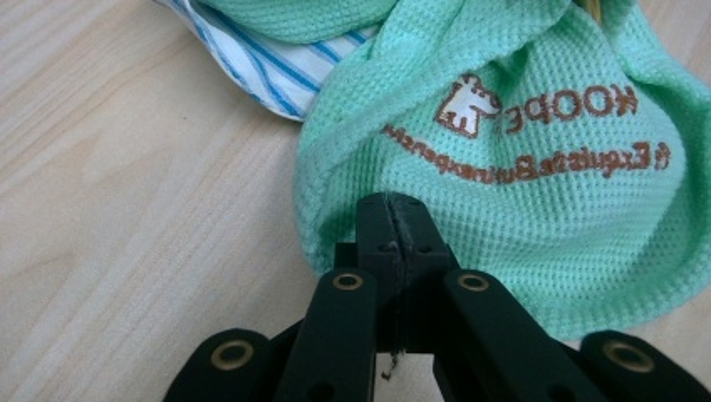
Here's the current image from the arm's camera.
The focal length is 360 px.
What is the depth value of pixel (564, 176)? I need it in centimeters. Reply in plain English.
The camera is separated from pixel (564, 176) by 10.3cm.

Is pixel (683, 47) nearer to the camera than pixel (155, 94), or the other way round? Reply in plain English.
Of pixel (155, 94) and pixel (683, 47), the shallower in depth is pixel (155, 94).

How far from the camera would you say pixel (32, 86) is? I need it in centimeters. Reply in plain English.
The z-distance from the camera to pixel (32, 86) is 11.8cm.

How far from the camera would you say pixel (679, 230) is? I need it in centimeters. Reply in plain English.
The picture puts pixel (679, 230) at a depth of 9.6cm.

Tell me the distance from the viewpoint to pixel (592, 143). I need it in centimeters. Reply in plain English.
The camera sees pixel (592, 143) at a depth of 10.0cm.

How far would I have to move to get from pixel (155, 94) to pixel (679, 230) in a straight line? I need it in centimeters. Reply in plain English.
A straight line from pixel (155, 94) to pixel (679, 230) would be 16.1cm long.

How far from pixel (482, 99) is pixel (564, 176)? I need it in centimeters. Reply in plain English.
The direct distance between pixel (564, 176) and pixel (482, 99) works out to 3.2cm.

